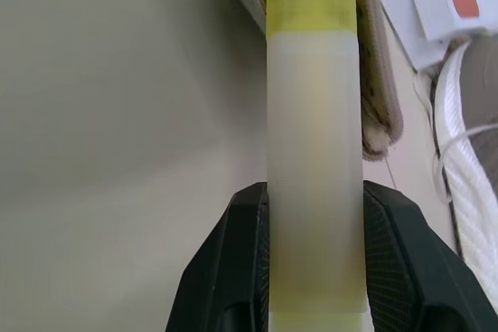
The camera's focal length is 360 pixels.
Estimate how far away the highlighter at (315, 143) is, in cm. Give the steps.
Real span ≈ 2.3 cm
Edges: (269, 144), (361, 143)
Span in pixels = √((361 − 269)² + (144 − 143)²) = 92 px
Depth = focal length × real span / span in pixels = 360 × 2.3 / 92 = 9.0 cm
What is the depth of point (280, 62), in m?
0.09
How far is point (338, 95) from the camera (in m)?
0.09
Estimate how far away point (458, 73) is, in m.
0.34
